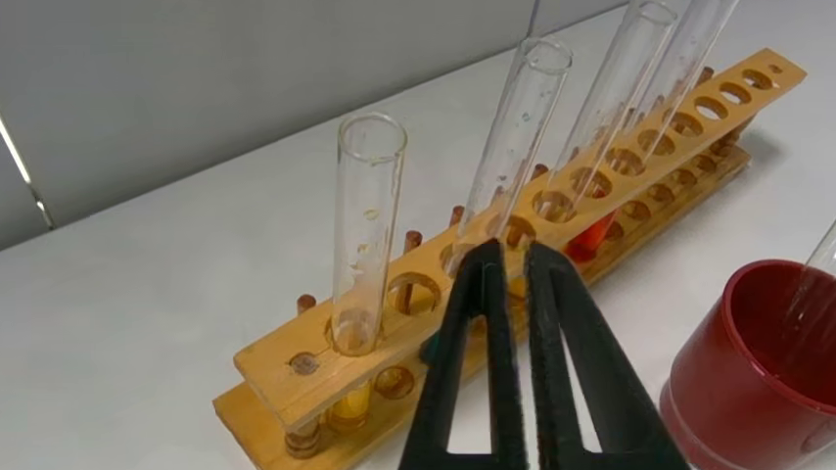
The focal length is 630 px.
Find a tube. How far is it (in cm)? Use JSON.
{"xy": [541, 56], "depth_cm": 19.8}
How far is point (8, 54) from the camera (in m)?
0.29
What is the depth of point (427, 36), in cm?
47.4
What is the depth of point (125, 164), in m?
0.37
